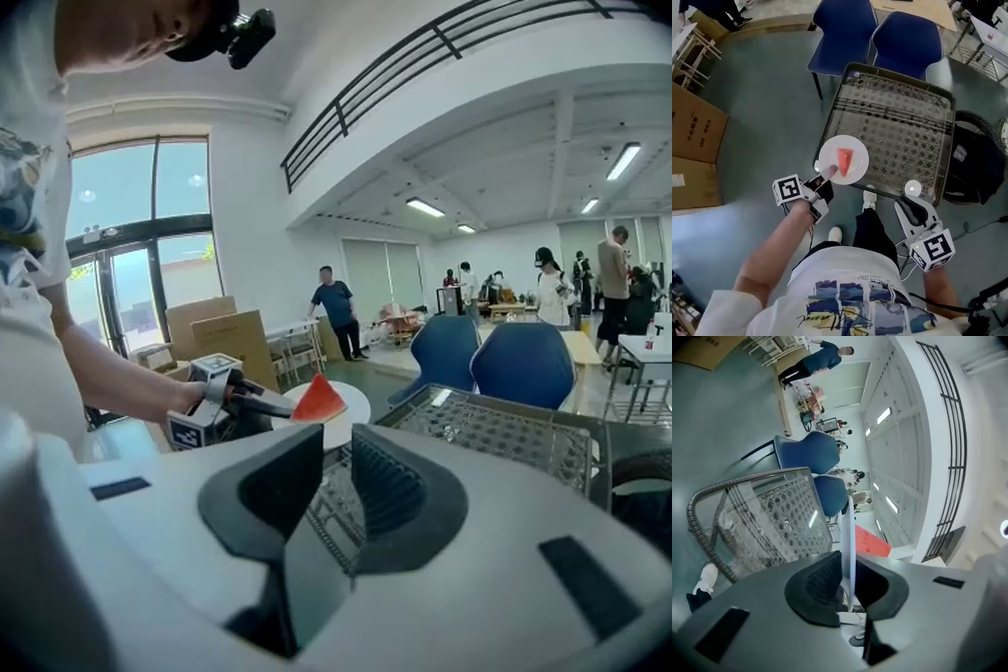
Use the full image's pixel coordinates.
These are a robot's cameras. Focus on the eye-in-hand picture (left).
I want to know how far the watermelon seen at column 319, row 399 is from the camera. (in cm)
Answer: Depth: 27.9 centimetres.
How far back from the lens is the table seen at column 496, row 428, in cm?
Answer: It's about 41.6 centimetres away.
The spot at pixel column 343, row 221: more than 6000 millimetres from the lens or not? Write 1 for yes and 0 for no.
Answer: 0
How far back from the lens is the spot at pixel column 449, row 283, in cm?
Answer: The camera is 493.5 centimetres from the spot at pixel column 449, row 283.
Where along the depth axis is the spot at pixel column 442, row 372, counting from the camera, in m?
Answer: I'd say 1.058 metres.
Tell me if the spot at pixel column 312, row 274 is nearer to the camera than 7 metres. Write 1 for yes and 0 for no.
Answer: 1
